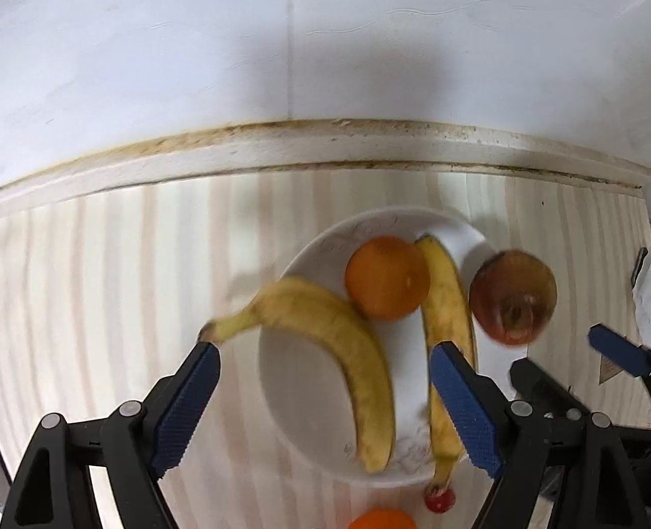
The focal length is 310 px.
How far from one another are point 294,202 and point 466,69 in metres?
0.161

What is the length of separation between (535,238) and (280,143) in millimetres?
257

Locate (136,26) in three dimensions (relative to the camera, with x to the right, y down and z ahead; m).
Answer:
(-0.088, -0.111, 0.092)

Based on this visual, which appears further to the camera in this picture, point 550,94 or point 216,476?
point 216,476

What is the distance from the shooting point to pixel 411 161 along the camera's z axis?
9.99 inches

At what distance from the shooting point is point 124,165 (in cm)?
20.1

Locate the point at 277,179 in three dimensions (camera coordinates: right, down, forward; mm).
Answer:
(-38, -68, 242)

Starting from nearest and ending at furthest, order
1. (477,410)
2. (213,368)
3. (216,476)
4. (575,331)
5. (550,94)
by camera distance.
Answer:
(477,410) → (213,368) → (550,94) → (216,476) → (575,331)

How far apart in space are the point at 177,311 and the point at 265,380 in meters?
0.090

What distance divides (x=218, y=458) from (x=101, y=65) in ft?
0.938

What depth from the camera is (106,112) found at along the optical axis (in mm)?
148

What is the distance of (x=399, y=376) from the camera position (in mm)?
226

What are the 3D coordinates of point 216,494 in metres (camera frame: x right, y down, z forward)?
(-0.093, 0.199, 0.202)

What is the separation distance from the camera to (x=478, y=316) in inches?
7.47

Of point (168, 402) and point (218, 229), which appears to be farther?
point (218, 229)

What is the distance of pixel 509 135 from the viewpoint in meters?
0.225

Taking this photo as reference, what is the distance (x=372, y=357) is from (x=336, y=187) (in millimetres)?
135

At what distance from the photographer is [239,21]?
0.108 m

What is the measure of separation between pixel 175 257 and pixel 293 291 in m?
0.112

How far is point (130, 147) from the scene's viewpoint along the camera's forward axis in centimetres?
19.4

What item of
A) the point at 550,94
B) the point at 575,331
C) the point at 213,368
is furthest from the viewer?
the point at 575,331

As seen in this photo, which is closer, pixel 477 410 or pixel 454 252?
pixel 477 410

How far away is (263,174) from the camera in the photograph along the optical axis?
0.242m
